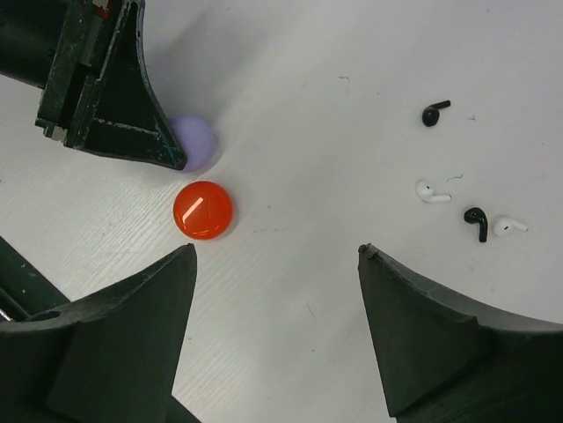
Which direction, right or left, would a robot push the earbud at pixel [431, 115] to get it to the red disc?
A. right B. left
B. left
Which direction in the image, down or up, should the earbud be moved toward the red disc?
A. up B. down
B. down
